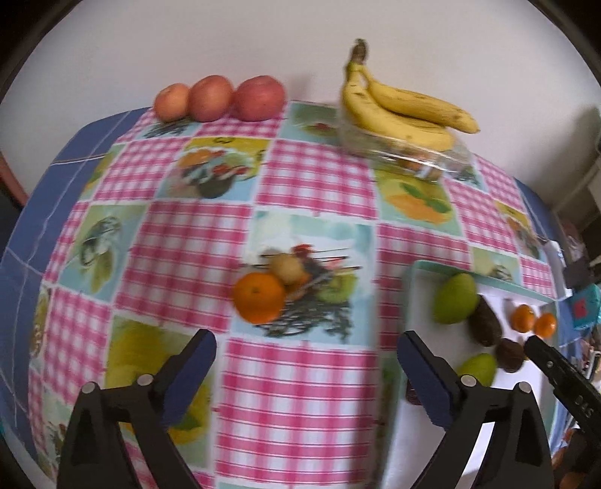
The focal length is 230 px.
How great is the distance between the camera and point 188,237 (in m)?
0.200

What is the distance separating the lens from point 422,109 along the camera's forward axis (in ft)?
0.710

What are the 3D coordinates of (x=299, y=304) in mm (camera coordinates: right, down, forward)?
(-4, 33, 187)

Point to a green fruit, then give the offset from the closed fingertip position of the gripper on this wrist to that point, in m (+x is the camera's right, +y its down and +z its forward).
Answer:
[477, 369], offset (0.146, 0.053, 0.008)

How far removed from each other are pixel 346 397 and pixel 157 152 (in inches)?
14.27

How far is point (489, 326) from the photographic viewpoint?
15.9 cm

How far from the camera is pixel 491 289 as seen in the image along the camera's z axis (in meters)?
0.195

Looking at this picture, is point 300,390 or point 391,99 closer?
point 300,390

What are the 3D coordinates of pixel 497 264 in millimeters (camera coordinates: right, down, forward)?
(248, 0, 220)

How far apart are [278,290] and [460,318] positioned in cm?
15.8

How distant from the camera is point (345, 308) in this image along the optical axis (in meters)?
0.189

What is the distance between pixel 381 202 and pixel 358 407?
200 millimetres

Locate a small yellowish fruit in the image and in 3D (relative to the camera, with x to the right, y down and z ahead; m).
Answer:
[287, 267], at (-0.013, 0.002, 0.177)

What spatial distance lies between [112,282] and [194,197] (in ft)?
0.415

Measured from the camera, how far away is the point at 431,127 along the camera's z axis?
22.5cm

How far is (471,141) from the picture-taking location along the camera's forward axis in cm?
32.2

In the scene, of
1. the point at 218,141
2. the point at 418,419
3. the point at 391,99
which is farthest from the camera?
the point at 218,141

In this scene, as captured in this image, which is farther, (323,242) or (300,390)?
(323,242)

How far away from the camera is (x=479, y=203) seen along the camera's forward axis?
0.270 metres

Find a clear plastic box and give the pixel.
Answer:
(413, 158)
